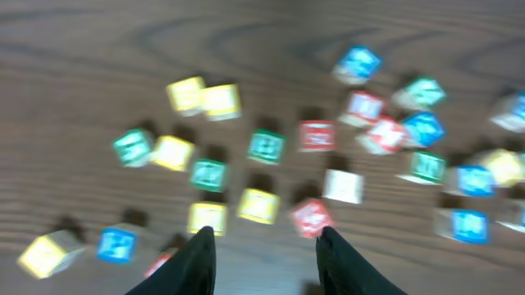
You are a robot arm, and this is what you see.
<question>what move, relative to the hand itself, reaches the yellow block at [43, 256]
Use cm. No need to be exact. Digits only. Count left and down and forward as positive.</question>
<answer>22, 14, 11</answer>
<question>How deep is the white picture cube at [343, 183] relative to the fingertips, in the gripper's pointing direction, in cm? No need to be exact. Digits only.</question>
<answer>16</answer>
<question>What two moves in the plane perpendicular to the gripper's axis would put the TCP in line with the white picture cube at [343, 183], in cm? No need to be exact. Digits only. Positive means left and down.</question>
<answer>-8, 8</answer>
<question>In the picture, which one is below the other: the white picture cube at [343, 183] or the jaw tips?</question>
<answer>the jaw tips</answer>
